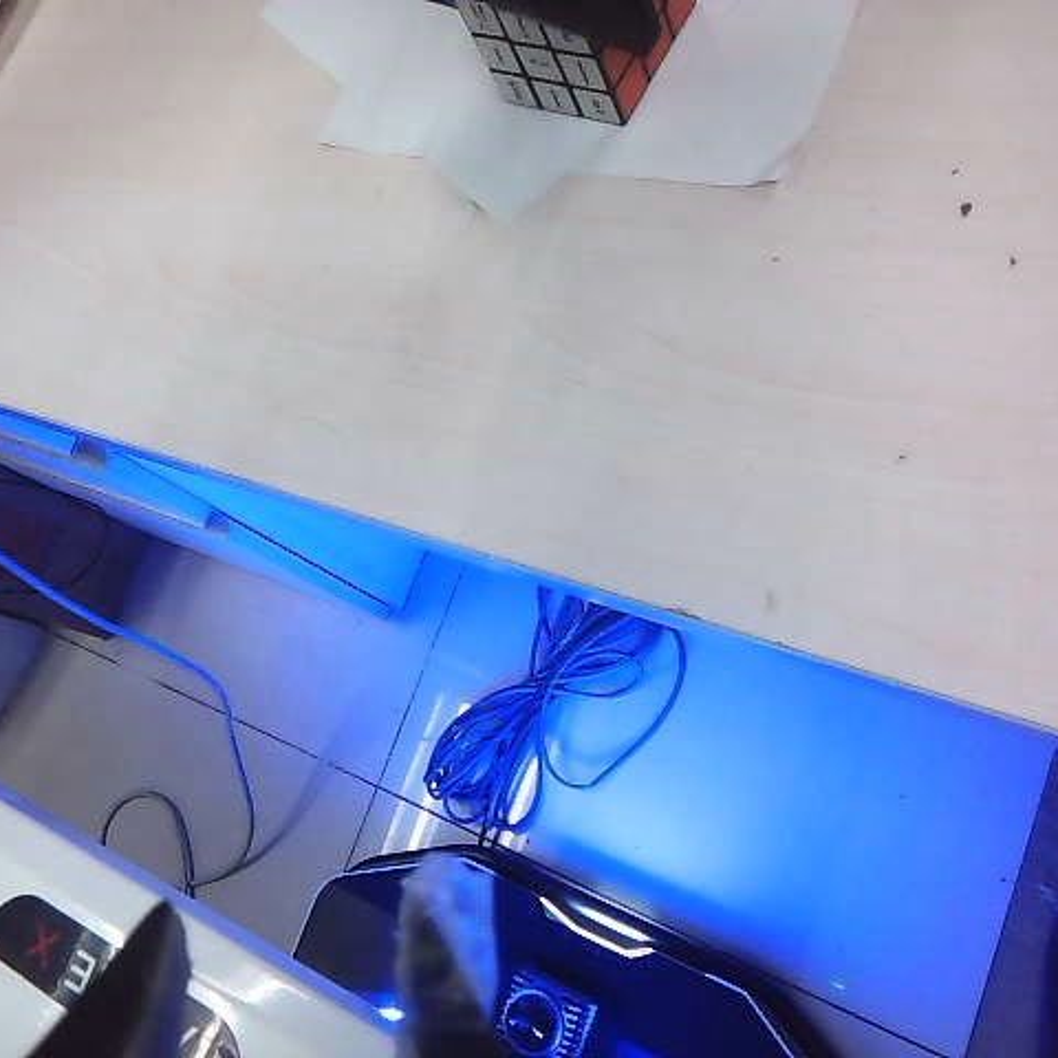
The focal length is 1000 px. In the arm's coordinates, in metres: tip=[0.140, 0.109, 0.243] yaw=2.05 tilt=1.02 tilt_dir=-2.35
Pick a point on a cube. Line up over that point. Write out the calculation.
Cube: pixel (543, 67)
Where the gripper would land: (867, 954)
Gap right in the picture ≈ -0.026 m
Gap up in the picture ≈ 0.297 m
Picture right, in the arm's axes = (cos(yaw), sin(yaw)) = (cos(2.05), sin(2.05)) = (-0.461, 0.887)
Picture up, in the arm's axes = (-sin(yaw), cos(yaw)) = (-0.887, -0.461)
Move = gap right × picture right + gap up × picture up = -0.026 × (-0.461, 0.887) + 0.297 × (-0.887, -0.461) = (-0.251, -0.160) m
Goal = tip + move = (0.140, 0.109) + (-0.251, -0.160) = (-0.111, -0.051) m
Length of the move = √((-0.251)² + (-0.160)²) = 0.298 m
Lined up already (within 0.02 m)? 0.298 ≥ 0.02, so no
